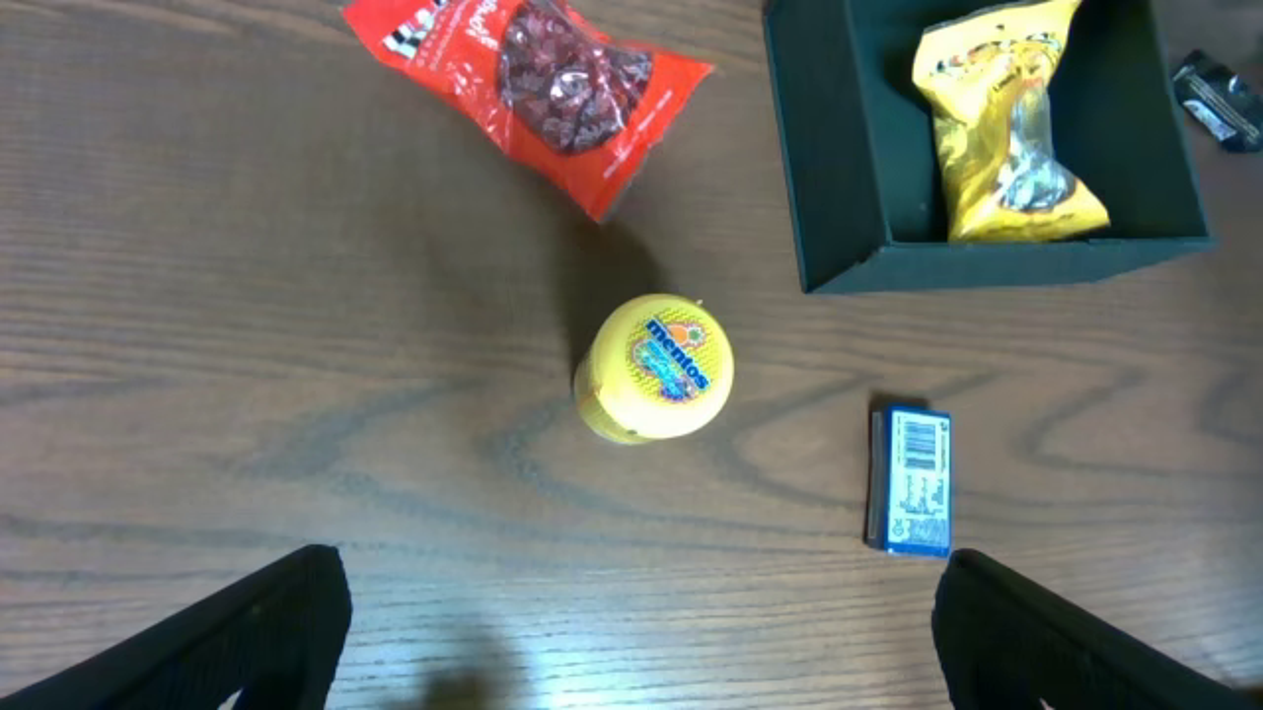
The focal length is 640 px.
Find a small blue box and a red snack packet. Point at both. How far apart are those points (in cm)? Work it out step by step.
Small blue box: pixel (910, 464), depth ≈ 33.5 cm
Red snack packet: pixel (573, 97), depth ≈ 32.7 cm
Offset across the image ≈ 25.8 cm
Depth offset = 33.5 − 32.7 = 0.8 cm
Total distance = √(offset across the image² + depth offset²) = √(25.8² + 0.8²) = 25.8 cm
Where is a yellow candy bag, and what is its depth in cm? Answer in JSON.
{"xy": [989, 56], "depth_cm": 36.0}
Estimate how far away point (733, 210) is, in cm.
36.6
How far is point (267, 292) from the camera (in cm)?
30.7
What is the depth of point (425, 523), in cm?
30.3
